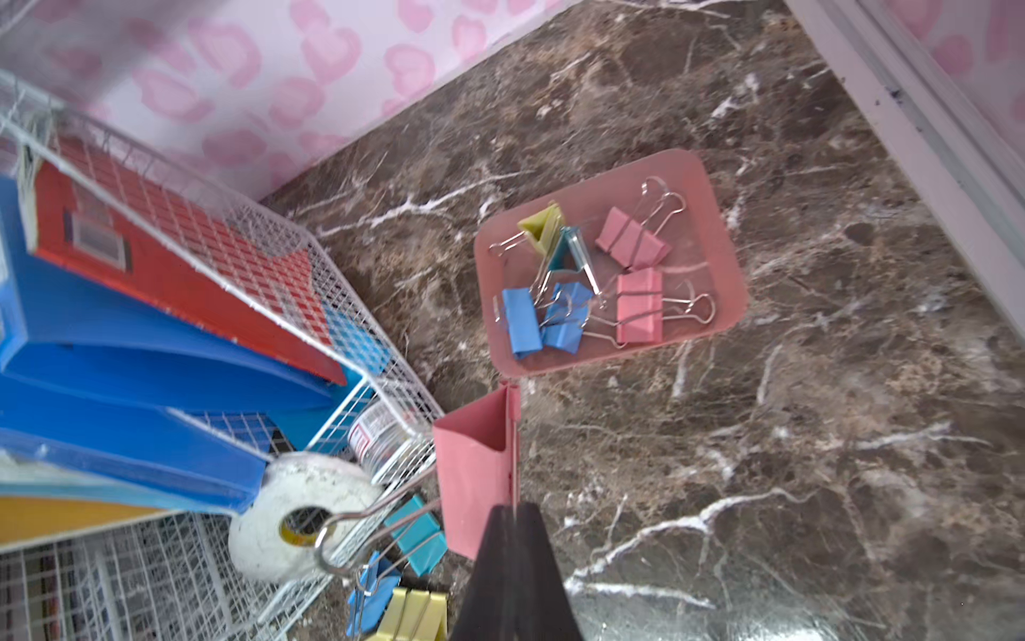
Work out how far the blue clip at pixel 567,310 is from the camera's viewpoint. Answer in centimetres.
approximately 28.6cm

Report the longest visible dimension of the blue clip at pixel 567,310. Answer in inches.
approximately 2.0in

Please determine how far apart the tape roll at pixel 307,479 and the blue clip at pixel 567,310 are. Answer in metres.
approximately 0.236m

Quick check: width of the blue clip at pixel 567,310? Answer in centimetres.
approximately 3.1cm

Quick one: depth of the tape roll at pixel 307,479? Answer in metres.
approximately 0.276m

